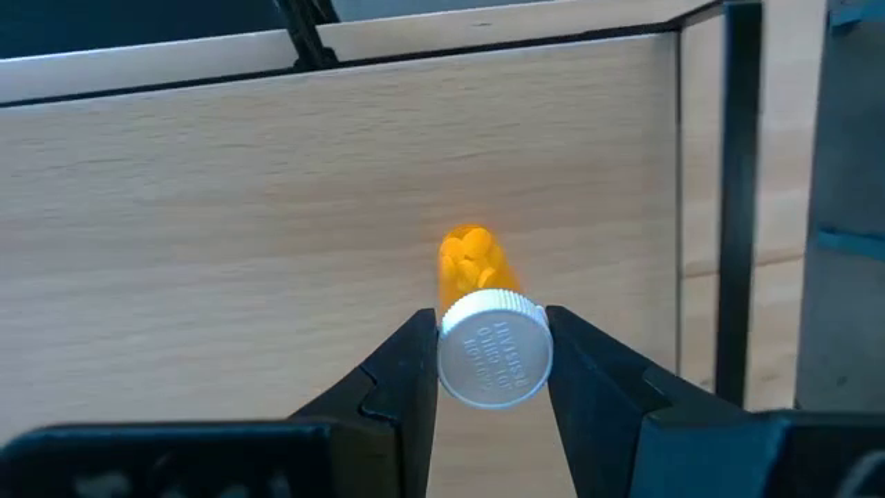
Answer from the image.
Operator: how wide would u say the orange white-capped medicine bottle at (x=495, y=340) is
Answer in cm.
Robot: 2.2 cm
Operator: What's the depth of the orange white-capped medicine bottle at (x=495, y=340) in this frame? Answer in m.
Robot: 0.096 m
